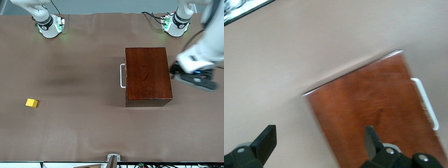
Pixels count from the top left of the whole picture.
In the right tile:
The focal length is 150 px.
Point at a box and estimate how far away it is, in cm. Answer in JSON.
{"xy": [378, 110], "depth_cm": 36.7}
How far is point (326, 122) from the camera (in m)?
0.377
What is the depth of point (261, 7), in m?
0.568
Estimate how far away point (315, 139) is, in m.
0.603
